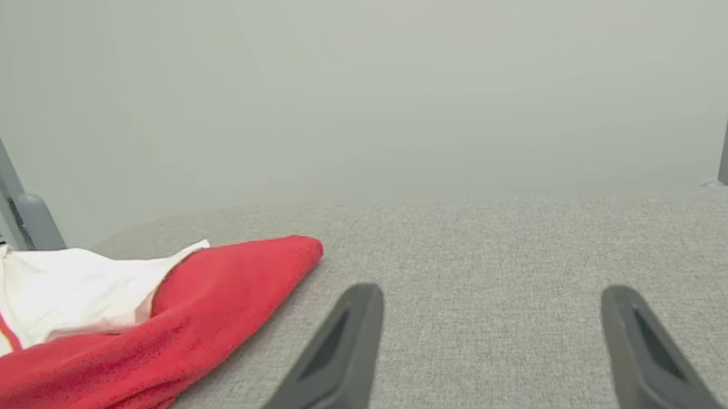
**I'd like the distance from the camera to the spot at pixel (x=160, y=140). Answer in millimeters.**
855

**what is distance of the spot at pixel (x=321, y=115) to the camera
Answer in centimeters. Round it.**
78

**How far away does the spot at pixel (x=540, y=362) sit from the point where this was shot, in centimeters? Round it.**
25

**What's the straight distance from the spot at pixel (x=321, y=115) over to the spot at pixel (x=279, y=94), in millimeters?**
56

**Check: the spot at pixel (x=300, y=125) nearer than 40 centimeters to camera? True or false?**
False.

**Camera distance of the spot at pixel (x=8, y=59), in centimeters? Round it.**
86

